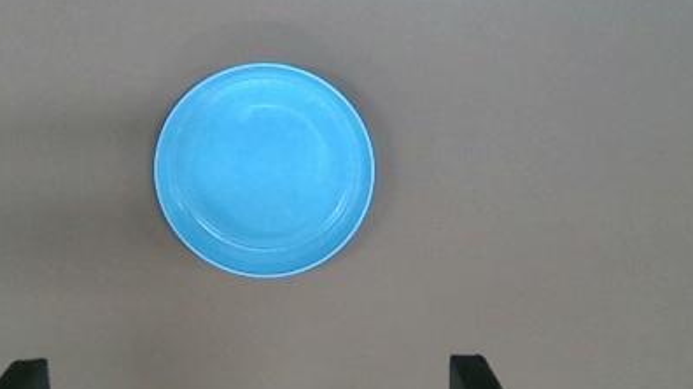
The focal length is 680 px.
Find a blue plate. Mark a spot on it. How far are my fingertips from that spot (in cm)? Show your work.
Where the fingertips would meet: at (249, 368), depth ~ 16.4 cm
Blue plate: at (265, 167), depth ~ 62.9 cm
Forward = object depth - fingertip depth = 62.9 - 16.4 = 46.5 cm
Right of the fingertips ~ -1.6 cm
Down from the fingertips ~ -1.8 cm
Straight-line distance = sqrt(forward**2 + right**2 + down**2) = sqrt(46.5**2 + (-1.6)**2 + (-1.8)**2) = 46.6 cm
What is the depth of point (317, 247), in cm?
63.0
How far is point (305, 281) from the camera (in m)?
0.65
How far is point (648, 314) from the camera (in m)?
0.65
